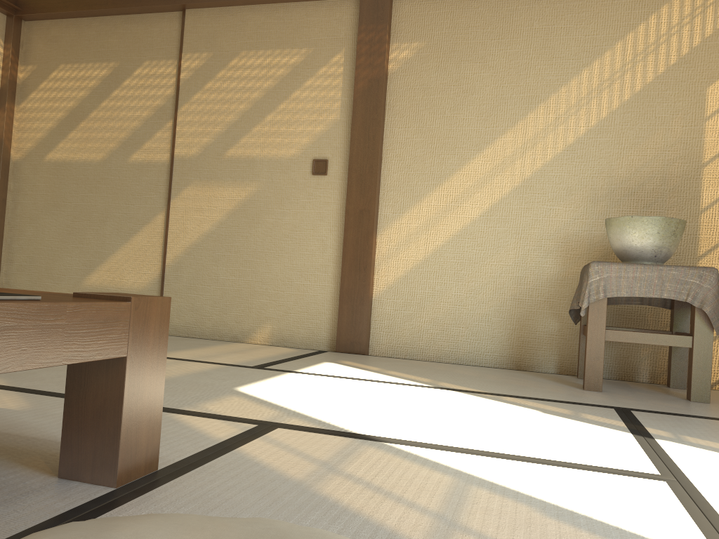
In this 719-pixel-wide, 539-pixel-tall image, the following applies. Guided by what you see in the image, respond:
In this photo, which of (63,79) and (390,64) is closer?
(390,64)

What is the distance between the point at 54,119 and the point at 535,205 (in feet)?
11.4

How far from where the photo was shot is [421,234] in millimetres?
3740

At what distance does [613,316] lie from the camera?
3.43 meters

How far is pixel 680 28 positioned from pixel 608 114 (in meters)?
0.58

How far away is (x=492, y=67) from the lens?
12.0 feet

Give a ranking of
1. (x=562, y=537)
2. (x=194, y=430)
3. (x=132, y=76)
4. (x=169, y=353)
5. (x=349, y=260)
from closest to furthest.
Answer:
(x=562, y=537) → (x=194, y=430) → (x=169, y=353) → (x=349, y=260) → (x=132, y=76)

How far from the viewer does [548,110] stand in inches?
141

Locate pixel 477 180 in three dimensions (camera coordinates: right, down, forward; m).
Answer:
(0.70, -0.53, 3.66)

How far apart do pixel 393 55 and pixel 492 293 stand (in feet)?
5.19

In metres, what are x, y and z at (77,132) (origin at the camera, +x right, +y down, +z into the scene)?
(-2.04, -0.99, 4.50)

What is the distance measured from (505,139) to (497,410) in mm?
1959

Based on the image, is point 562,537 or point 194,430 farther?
point 194,430

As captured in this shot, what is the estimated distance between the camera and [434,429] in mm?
1811

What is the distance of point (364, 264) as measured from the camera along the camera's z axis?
3.75m

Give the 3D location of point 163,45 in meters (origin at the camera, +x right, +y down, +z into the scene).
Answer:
(-1.36, -1.56, 4.33)

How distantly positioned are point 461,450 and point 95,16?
169 inches

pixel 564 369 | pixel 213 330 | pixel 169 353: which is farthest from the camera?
pixel 213 330

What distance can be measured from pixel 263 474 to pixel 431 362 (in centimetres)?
236

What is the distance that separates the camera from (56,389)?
2007 millimetres

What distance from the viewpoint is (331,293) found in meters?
3.88

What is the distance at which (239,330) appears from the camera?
4.04 metres
